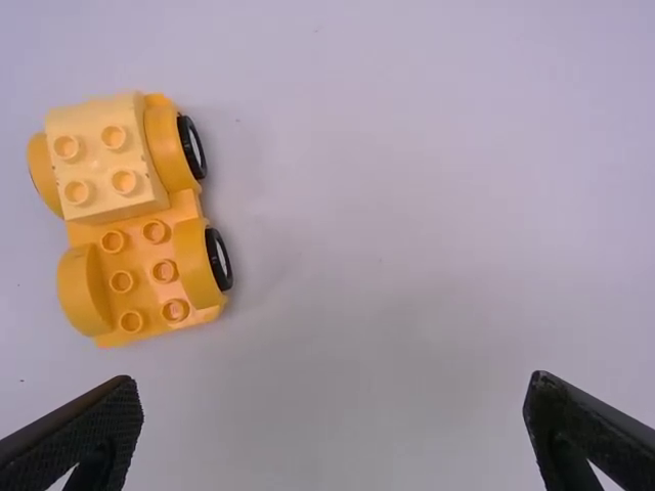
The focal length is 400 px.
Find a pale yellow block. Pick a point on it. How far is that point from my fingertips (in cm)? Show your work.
Where the fingertips would meet: pixel (331, 397), depth: about 9.5 cm
Pale yellow block: pixel (107, 179), depth: about 13.9 cm
Forward = object depth - fingertip depth = 13.9 - 9.5 = 4.4 cm
Right of the fingertips: about -7.8 cm
Down from the fingertips: about -5.9 cm
Total distance = sqrt(forward^2 + right^2 + down^2) = sqrt(4.4^2 + (-7.8)^2 + (-5.9)^2) = 10.7 cm
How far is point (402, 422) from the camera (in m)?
0.182
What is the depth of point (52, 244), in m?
0.174
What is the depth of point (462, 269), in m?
0.187
